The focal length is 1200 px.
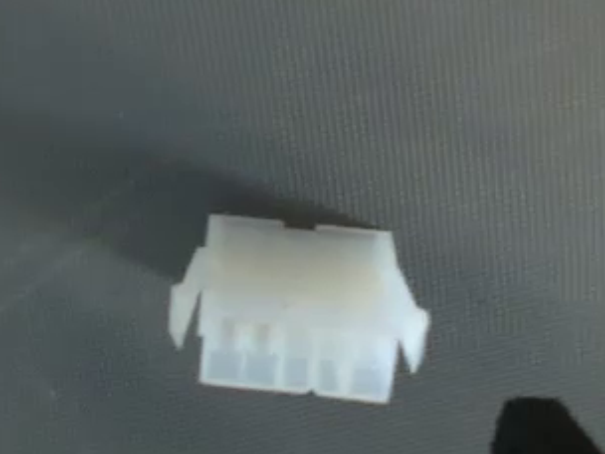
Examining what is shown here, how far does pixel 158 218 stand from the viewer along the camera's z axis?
162mm

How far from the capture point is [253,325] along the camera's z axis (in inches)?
5.63

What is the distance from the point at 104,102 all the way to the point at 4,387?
4.7 cm

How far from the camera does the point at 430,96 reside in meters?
0.155

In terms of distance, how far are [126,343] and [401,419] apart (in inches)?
1.60

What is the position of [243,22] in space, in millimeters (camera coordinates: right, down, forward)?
(-7, -26, 151)

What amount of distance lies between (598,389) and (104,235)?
0.234 ft

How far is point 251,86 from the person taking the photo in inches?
6.08

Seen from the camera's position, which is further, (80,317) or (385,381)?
(80,317)

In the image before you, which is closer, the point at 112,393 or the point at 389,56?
the point at 389,56

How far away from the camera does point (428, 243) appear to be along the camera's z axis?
16.4cm

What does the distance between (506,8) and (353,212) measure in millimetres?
33

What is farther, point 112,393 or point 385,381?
point 112,393

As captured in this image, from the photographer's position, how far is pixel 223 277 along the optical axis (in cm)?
14.8

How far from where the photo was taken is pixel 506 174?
6.30 inches

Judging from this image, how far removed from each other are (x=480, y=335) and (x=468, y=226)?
0.055 feet

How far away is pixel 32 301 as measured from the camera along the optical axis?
16.8 centimetres

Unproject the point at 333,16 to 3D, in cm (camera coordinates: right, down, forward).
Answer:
(0.4, -2.6, 15.1)

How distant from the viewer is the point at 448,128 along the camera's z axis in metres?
0.157

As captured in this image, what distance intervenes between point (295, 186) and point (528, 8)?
3.7cm

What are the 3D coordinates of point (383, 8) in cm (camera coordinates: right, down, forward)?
(1.0, -2.7, 15.0)
